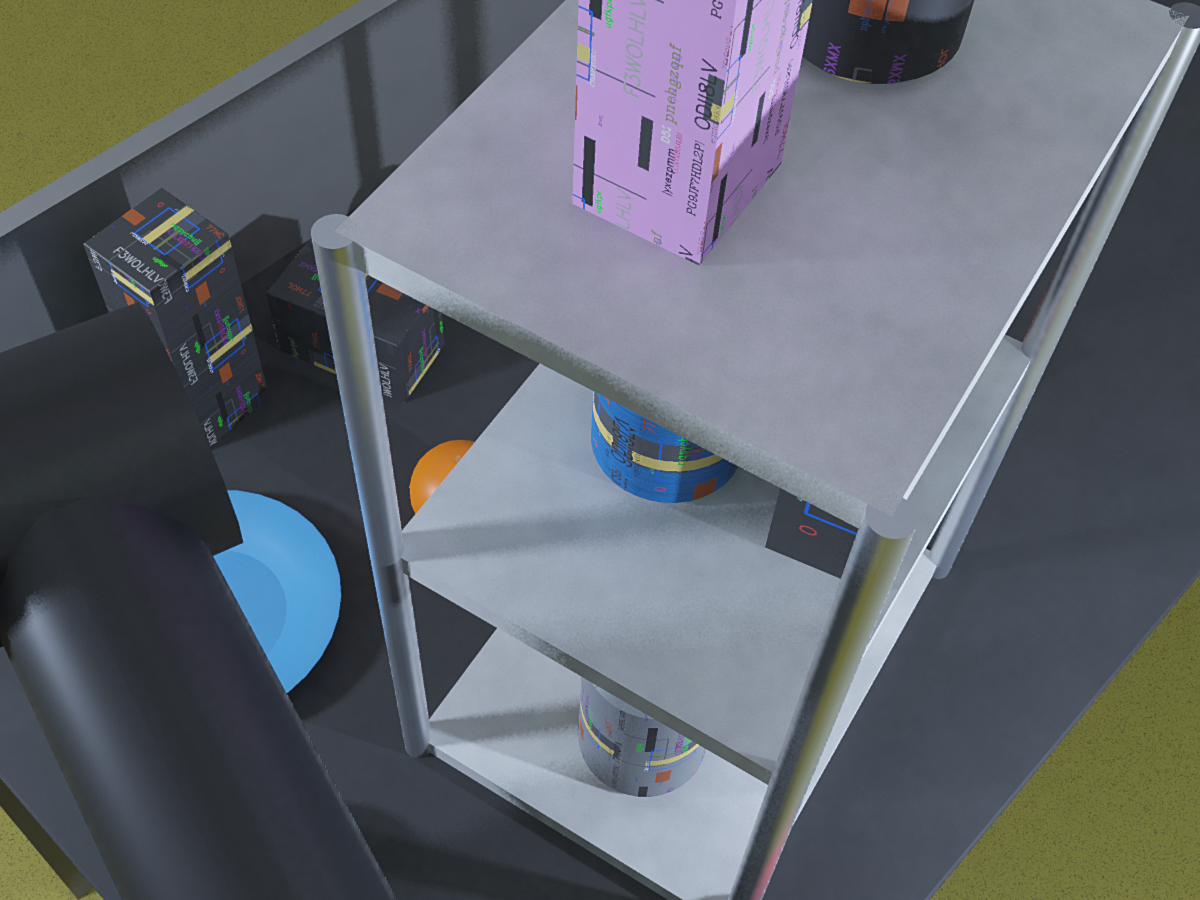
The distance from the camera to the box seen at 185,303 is 103.3 centimeters.
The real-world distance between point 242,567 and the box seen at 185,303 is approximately 20.4 centimeters.
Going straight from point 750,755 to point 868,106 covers 32.5 centimeters.
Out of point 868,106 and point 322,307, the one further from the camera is point 322,307.
